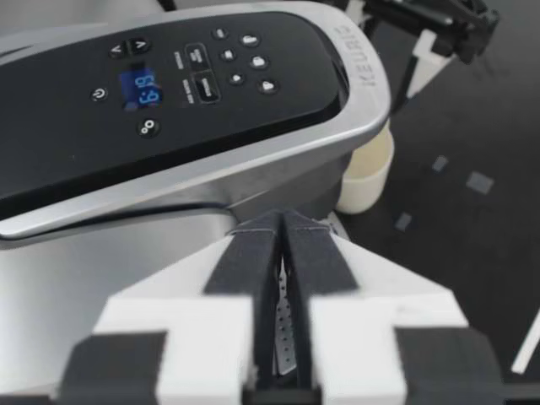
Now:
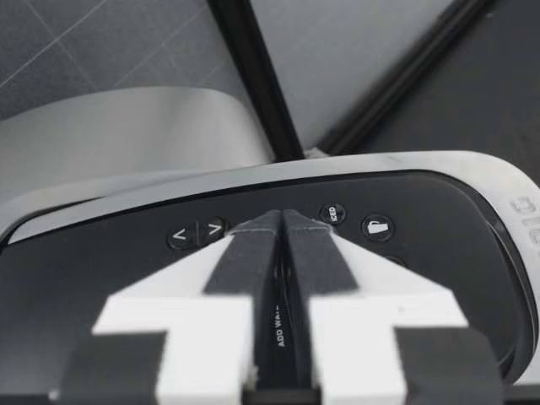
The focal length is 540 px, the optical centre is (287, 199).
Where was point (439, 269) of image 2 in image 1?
[289, 60]
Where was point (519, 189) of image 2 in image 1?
[340, 21]
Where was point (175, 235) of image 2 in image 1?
[113, 49]
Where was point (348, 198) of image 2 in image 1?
[229, 25]
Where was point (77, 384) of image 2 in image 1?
on the gripper
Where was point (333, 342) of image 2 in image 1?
on the gripper
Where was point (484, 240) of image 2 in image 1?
[317, 45]
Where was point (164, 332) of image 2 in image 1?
on the gripper
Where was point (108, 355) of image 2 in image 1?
on the gripper
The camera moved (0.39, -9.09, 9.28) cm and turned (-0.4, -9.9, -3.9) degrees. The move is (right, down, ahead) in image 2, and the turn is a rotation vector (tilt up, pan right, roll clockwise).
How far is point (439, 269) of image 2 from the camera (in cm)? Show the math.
In image 1: (289, 60)
Lens distortion: small
Corrected for the turn = (289, 60) rotated by (0.4, 9.9, 3.9) degrees = (393, 57)
Shift in y = 57 − 269 = -212 px
Pixels from centre = 57 − 199 = -142 px
Depth = (focal length × move down − pixels from centre × move ahead) ÷ shift = (540 × (-9.09) − (-142) × 9.28) ÷ (-212) = (-4908.6 − (-1317.76)) ÷ (-212) = -3590.84 ÷ (-212) = 16.9 cm
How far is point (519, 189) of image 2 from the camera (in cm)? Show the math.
In image 1: (340, 21)
Lens distortion: small
Corrected for the turn = (340, 21) rotated by (0.4, 9.9, 3.9) degrees = (450, 18)
Shift in y = 18 − 189 = -171 px
Pixels from centre = 18 − 199 = -181 px
Depth = (focal length × move down − pixels from centre × move ahead) ÷ shift = (540 × (-9.09) − (-181) × 9.28) ÷ (-171) = (-4908.6 − (-1679.68)) ÷ (-171) = -3228.92 ÷ (-171) = 18.9 cm
